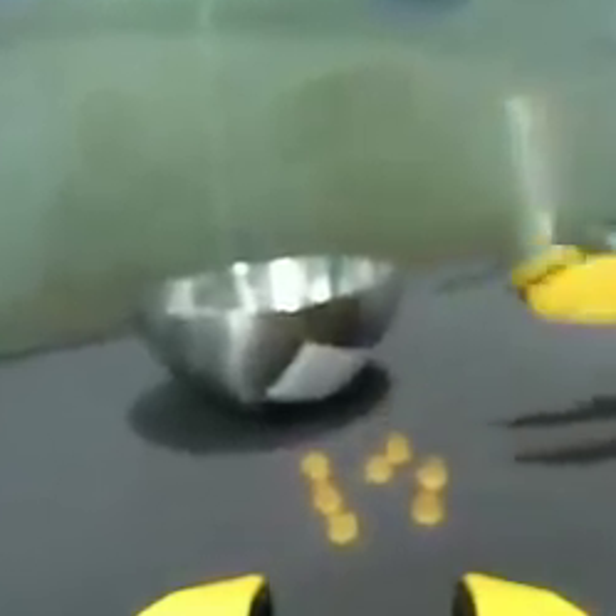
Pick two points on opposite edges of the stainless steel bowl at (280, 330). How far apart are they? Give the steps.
Real size ≈ 16.3 cm
Edge pixels: (145, 337), (387, 325)
Size in the image = sqrt((387 - 145)^2 + (337 - 325)^2) = 242 px
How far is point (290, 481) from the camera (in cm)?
28.2
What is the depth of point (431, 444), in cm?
31.2
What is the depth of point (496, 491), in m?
0.255
